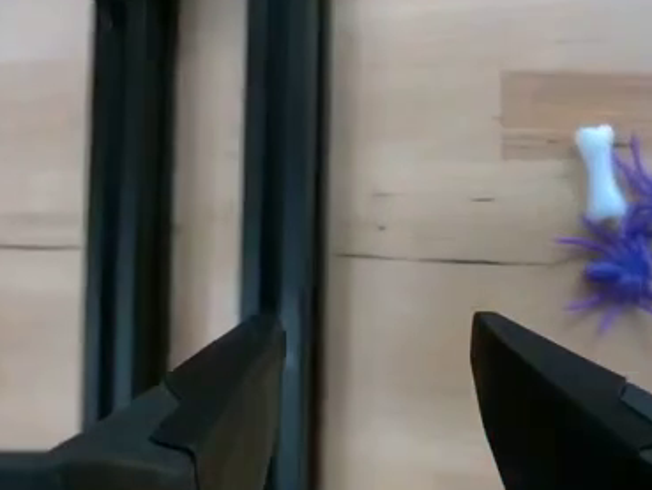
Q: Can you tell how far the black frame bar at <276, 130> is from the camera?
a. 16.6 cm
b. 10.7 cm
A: a
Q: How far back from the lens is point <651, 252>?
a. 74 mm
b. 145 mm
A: b
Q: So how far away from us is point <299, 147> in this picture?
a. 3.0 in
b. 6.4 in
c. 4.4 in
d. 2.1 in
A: b
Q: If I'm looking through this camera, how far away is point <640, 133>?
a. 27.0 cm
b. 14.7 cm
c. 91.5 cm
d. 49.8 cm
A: b
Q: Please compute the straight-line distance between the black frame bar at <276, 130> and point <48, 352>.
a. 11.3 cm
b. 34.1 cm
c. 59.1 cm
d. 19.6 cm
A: a
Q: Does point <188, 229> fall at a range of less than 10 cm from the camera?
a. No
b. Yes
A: a
